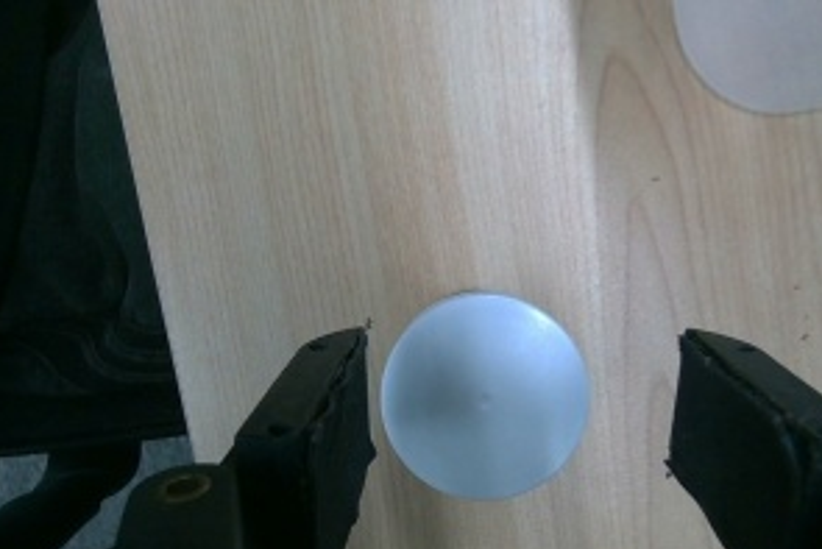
More than 8cm wide: is that true of the round white cap?
(A) No (B) Yes

(A) No

How far away does the round white cap sit from the point where this was shot?
(A) 5.6cm (B) 11.7cm

(B) 11.7cm

